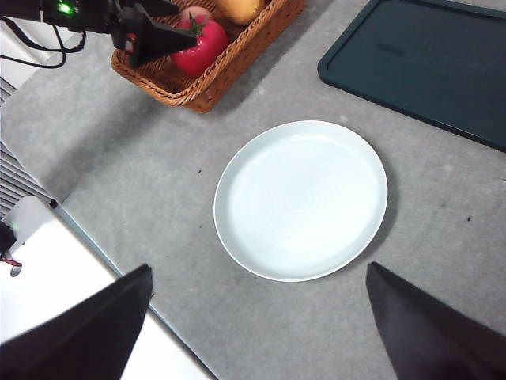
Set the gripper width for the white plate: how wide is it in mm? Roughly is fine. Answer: 183 mm or so.
